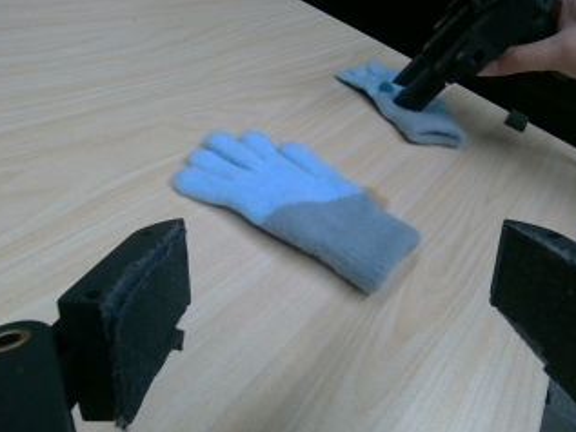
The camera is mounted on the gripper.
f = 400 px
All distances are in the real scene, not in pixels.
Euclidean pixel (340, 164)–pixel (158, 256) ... 20.4 centimetres
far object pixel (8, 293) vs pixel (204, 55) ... pixel (204, 55)
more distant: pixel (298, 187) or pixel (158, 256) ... pixel (298, 187)
